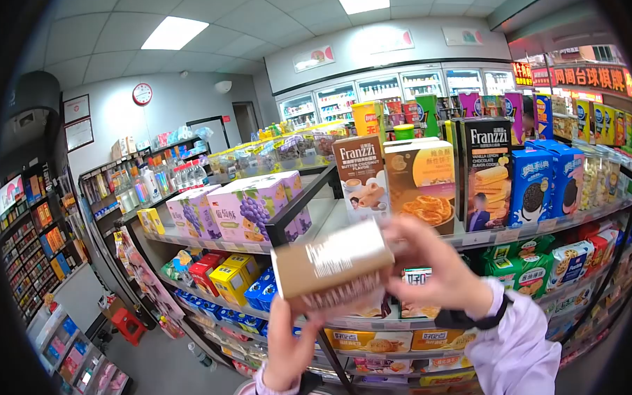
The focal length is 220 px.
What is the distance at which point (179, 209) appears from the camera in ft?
1.793

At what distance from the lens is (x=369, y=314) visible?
394 mm

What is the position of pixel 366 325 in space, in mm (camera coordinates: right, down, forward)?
(105, 274, 393)

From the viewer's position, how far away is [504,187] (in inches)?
9.83

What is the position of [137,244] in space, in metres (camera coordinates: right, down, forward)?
(-0.803, 0.215, 0.701)

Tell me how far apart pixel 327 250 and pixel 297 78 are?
349.5 cm

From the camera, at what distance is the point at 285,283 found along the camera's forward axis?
0.152m

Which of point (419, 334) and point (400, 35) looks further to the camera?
point (400, 35)

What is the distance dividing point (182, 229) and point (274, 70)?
11.297ft

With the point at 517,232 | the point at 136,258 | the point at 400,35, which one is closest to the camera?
the point at 517,232

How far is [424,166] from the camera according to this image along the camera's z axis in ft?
0.967

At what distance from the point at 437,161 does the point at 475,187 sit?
8.4cm

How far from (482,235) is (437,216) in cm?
9.7

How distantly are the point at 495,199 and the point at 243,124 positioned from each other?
4166mm

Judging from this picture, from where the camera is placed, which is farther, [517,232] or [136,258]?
[136,258]

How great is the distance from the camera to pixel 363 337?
0.446 m

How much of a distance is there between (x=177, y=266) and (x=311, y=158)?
26.80 inches

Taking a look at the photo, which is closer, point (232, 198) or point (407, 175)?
point (407, 175)

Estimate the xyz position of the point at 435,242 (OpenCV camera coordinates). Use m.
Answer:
(0.109, 0.041, 0.173)

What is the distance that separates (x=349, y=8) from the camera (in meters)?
1.841

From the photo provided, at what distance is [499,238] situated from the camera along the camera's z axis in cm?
27.4

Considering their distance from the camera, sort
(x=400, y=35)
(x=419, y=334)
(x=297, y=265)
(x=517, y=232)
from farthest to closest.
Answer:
(x=400, y=35) → (x=419, y=334) → (x=517, y=232) → (x=297, y=265)

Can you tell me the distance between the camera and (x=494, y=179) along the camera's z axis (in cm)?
25.4
